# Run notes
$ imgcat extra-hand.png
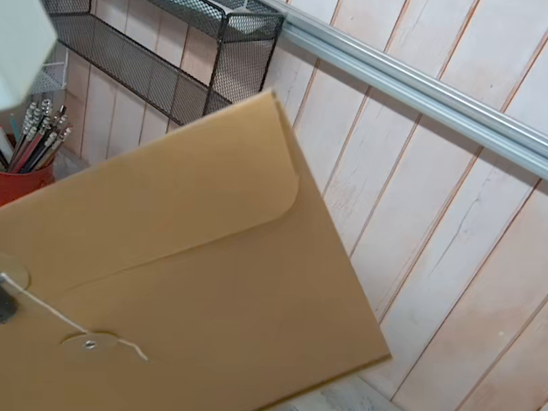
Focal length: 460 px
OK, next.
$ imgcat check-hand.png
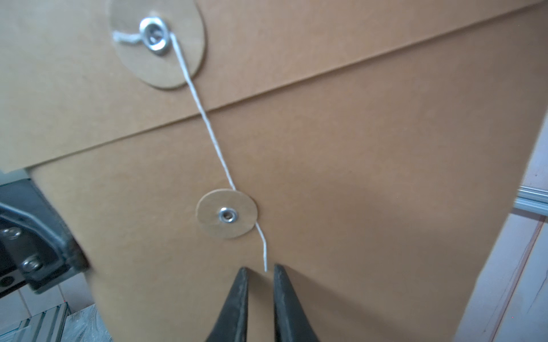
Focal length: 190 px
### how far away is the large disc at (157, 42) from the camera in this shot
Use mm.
60 mm

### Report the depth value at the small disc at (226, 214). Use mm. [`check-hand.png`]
84 mm

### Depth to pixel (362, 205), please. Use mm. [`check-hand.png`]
85 mm

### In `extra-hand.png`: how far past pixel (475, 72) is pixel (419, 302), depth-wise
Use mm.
111 mm

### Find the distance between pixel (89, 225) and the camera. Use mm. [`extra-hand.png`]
157 mm

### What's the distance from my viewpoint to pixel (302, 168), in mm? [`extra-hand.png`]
148 mm

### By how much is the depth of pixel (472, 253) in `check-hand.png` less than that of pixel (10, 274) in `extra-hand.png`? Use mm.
74 mm

